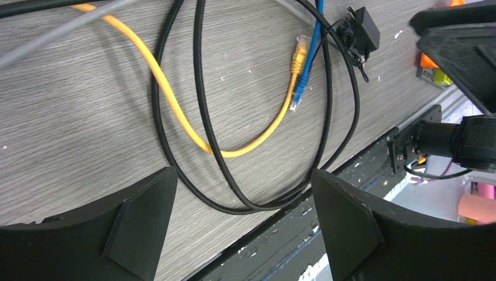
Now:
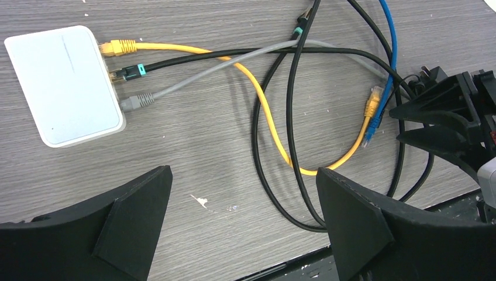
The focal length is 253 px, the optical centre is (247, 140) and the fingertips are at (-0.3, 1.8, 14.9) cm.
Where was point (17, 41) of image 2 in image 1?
out of view
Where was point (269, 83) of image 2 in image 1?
[168, 42]
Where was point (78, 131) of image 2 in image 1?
out of view
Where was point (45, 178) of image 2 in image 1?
out of view
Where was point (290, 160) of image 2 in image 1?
[208, 145]
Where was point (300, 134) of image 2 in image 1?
[218, 106]
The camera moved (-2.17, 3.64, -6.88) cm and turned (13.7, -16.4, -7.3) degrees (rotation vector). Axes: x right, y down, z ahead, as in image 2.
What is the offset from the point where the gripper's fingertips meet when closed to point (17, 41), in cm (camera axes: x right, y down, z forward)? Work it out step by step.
In image 1: out of view, so can't triangulate
Depth by eye ~ 22.0 cm
Right of the camera ~ -20.3 cm
Down from the camera ~ -8.7 cm
Offset = (right, down, depth) - fingertips = (-20.3, -8.7, 22.0) - (-0.3, 1.8, 14.9) = (-20.0, -10.5, 7.1) cm
Between the fingers? no
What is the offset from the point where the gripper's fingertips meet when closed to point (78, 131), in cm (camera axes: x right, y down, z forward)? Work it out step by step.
In image 1: out of view, so can't triangulate
Depth by eye ~ 23.0 cm
Right of the camera ~ -15.6 cm
Down from the camera ~ -0.9 cm
Offset = (right, down, depth) - fingertips = (-15.6, -0.9, 23.0) - (-0.3, 1.8, 14.9) = (-15.3, -2.7, 8.1) cm
Between the fingers? no
